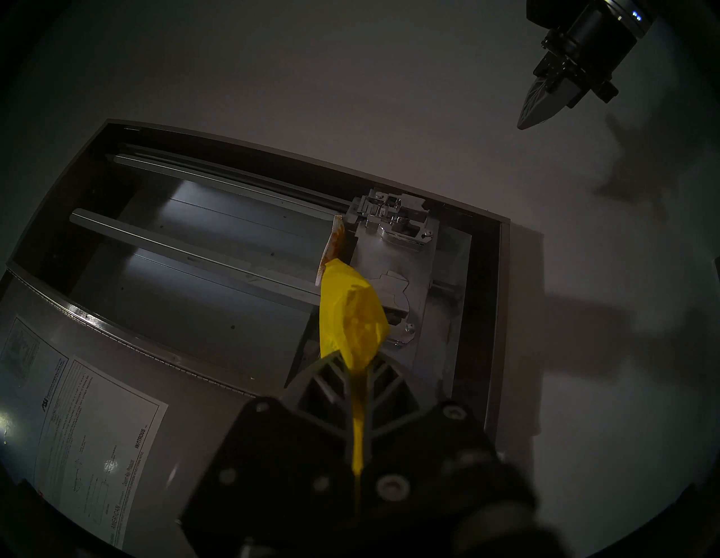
quick q: the spot at (447, 392) farther from cam than the spot at (204, 491)? Write 1 for yes and 0 for no.
1
How far into the scene is the spot at (179, 392), counting from the camera? Answer in centimetres.
Around 24.0 cm.
Compared with the spot at (253, 65), is the spot at (515, 438) closer to the camera? Write 1 for yes and 0 for no.
1
How far are the spot at (179, 392) and the spot at (620, 356) from each other? Answer in centimetres.
Close to 59.2 cm.
Can you tell how far the spot at (369, 242) is from the camera? Answer in centimetres.
Looks like 33.4 cm.
depth of the spot at (620, 356)
Answer in centimetres.
Close to 35.5 cm.
Say how far the spot at (515, 438) is from the spot at (253, 65). Answer in centimetres.
Close to 77.8 cm.
